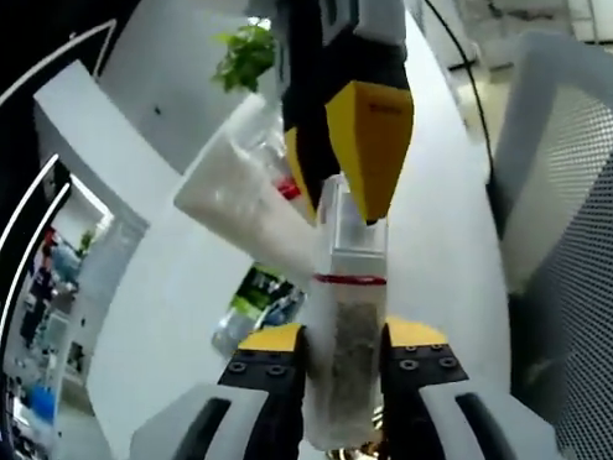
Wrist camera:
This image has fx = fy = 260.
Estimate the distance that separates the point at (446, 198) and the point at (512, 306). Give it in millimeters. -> About 133 millimeters
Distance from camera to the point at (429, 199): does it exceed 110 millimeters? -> Yes
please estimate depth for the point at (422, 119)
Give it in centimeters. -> About 34.7 centimeters
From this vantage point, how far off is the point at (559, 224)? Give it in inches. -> About 5.3 inches
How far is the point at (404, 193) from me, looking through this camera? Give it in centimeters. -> About 28.7 centimeters
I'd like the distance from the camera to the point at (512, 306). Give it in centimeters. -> About 15.4 centimeters
